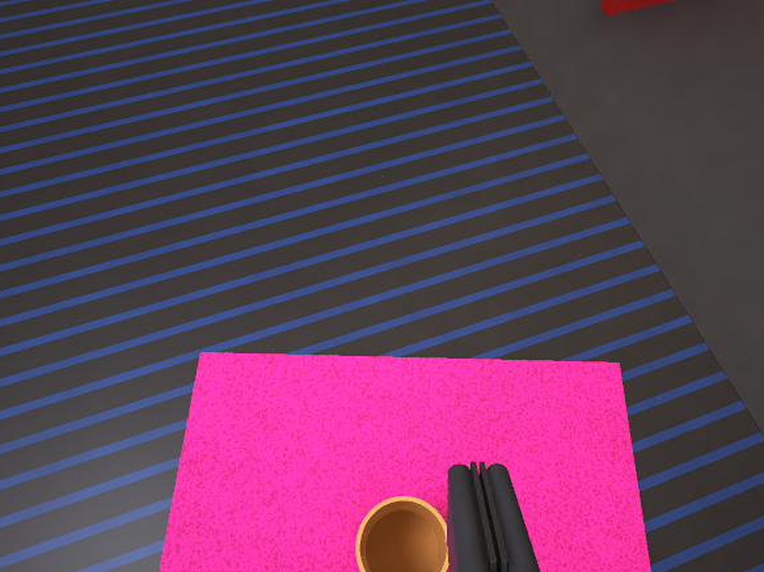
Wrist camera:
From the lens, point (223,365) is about 50.5 centimetres away.
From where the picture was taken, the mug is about 44.1 centimetres away.
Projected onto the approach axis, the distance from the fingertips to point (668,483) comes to 32.6 centimetres.
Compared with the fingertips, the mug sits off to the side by 2.5 centimetres to the left.
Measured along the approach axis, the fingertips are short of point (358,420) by 34.7 centimetres.
